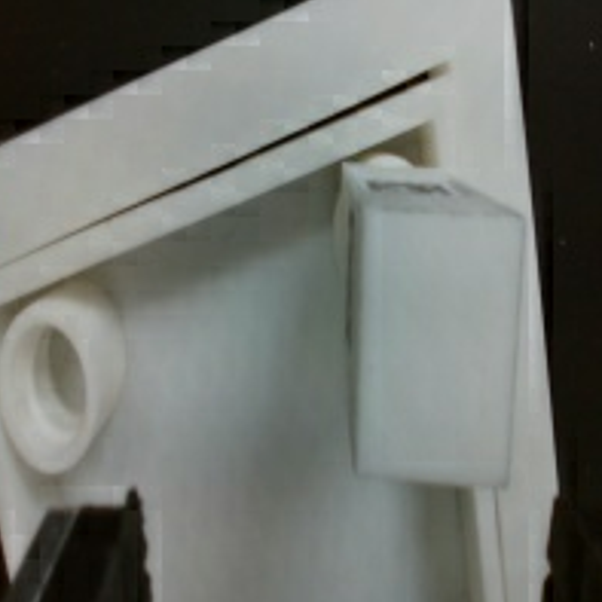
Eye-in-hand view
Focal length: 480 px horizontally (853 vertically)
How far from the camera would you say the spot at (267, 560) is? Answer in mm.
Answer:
About 196 mm
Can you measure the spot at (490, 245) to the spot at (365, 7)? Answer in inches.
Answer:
About 2.9 in
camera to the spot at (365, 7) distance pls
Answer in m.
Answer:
About 0.146 m
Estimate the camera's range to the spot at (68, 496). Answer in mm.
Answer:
About 192 mm
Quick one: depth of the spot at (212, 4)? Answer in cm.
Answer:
About 17.3 cm
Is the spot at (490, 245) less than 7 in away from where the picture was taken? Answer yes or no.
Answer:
Yes
